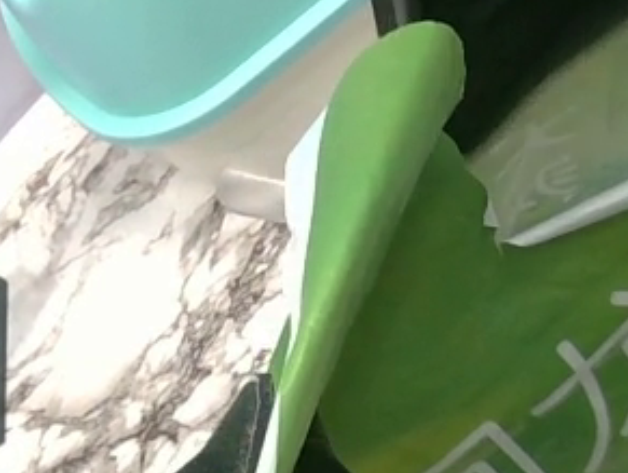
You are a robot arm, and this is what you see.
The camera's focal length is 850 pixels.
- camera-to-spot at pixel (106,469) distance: 47.4 cm
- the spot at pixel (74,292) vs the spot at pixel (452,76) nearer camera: The spot at pixel (452,76)
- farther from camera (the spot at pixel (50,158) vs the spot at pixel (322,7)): The spot at pixel (50,158)
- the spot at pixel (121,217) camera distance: 57.7 cm
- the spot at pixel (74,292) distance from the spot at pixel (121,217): 6.0 cm
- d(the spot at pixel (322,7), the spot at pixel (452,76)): 33.4 cm
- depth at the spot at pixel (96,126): 47.1 cm
